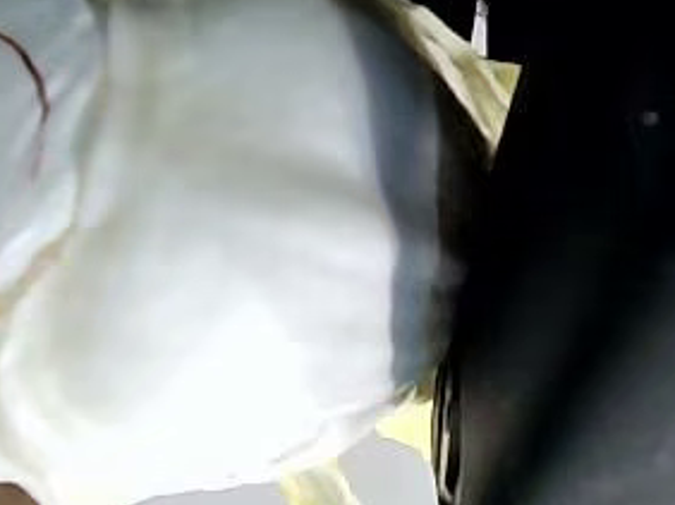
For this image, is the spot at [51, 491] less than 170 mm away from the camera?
yes
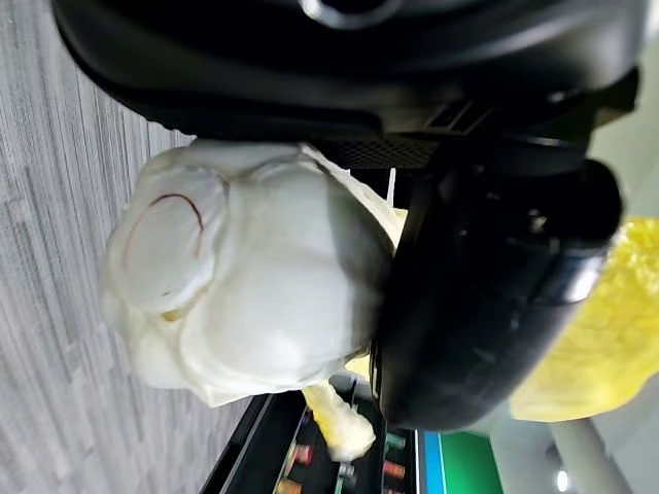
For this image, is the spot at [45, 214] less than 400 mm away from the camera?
no
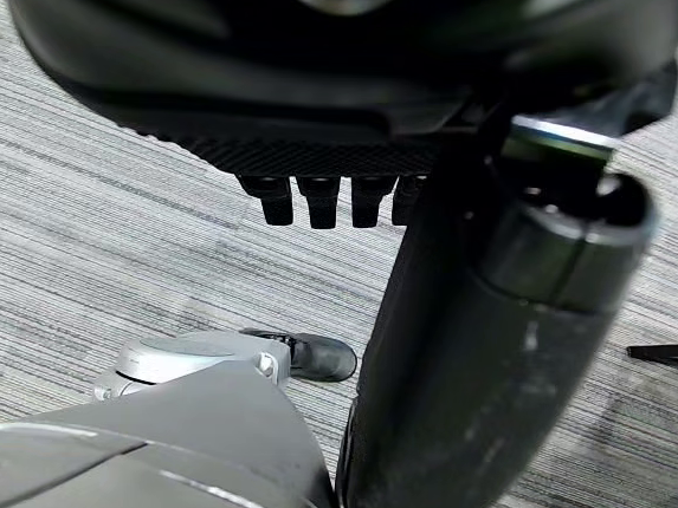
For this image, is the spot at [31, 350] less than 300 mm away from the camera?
no
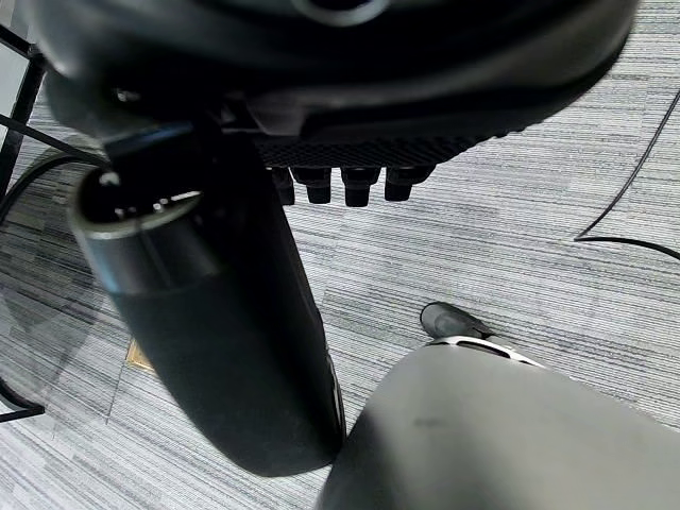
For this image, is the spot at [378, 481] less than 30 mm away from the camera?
no
